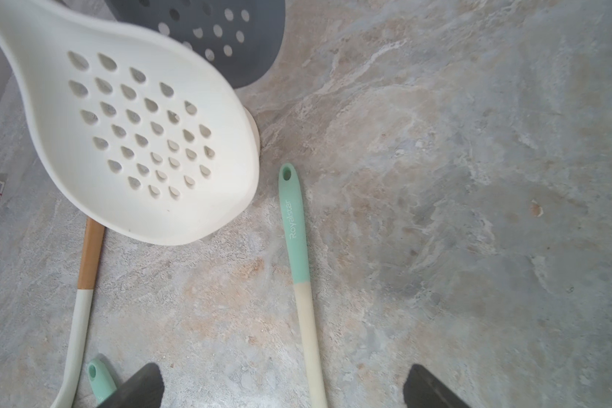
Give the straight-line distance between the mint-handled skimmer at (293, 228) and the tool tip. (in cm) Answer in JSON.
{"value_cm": 14.0}
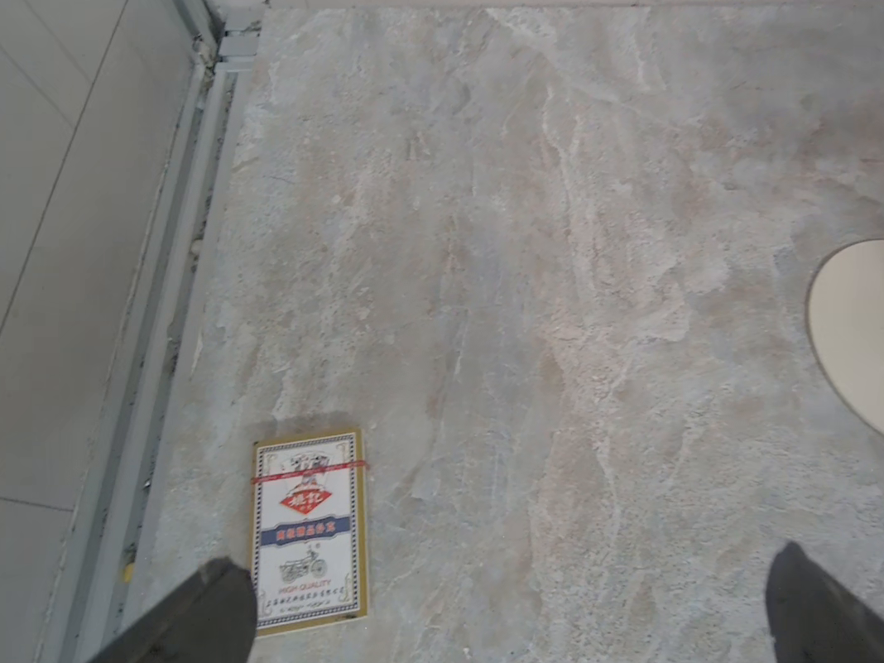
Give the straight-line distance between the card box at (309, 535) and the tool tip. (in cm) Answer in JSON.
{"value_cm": 22.6}
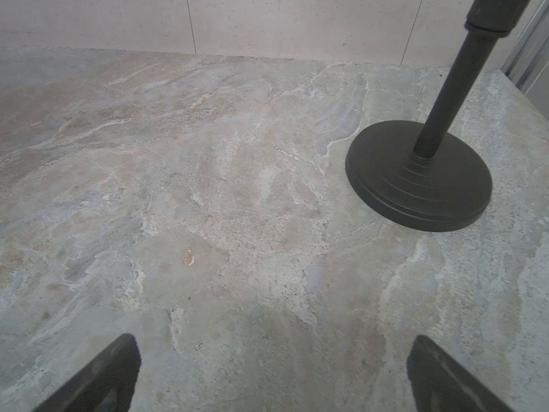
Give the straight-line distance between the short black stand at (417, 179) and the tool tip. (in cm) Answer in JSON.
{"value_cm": 18.2}
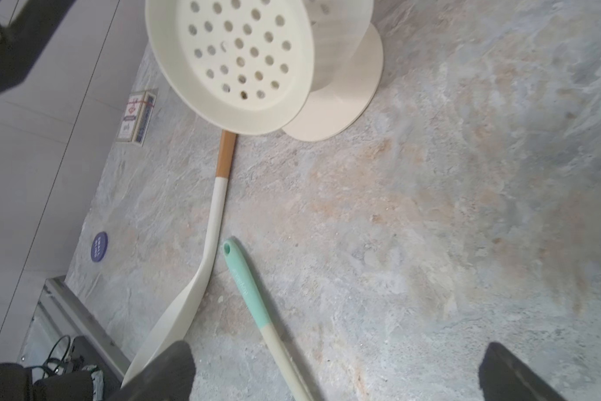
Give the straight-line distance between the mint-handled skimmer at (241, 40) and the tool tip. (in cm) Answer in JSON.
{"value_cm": 18.6}
